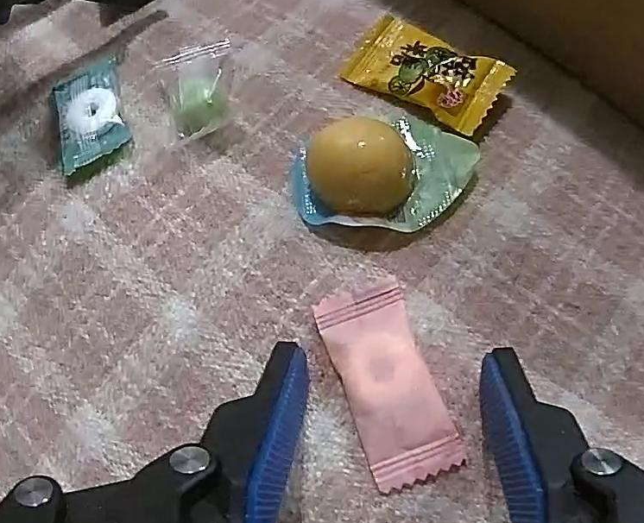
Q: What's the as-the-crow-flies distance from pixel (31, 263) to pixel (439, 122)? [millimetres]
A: around 133 mm
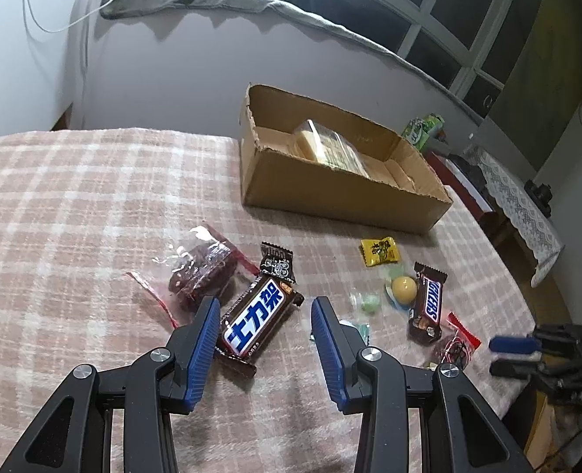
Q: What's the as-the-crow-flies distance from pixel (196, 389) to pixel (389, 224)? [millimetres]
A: around 278 mm
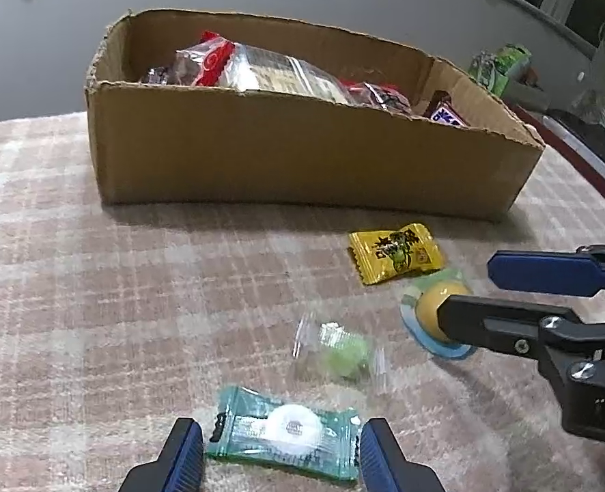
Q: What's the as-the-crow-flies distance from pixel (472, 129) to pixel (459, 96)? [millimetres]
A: around 136 mm
